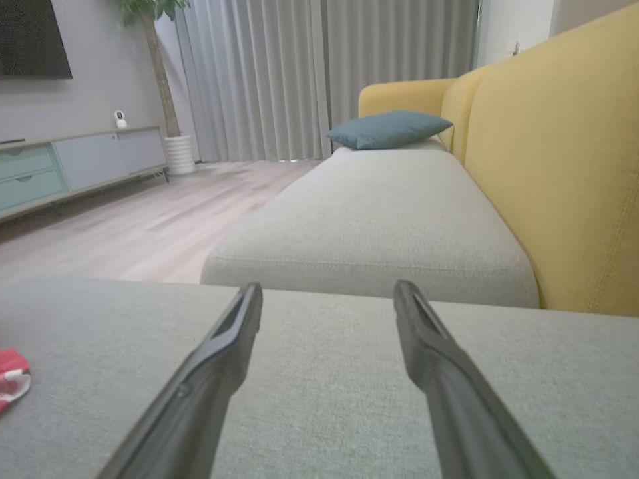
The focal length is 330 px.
Input: Could you estimate how far the surface at 303,121 is from the camera?
Output: roughly 364 centimeters
Input: For the log: distance between the surface at 307,152 and the surface at 527,128?
Output: roughly 327 centimeters
Input: How far from the camera would you say the surface at 394,32 is?
Output: roughly 318 centimeters
Input: Estimate how far from the lens the surface at 174,422 is.
Output: roughly 6 centimeters
Input: Distance of the surface at 307,152 from the lens?
Output: roughly 376 centimeters
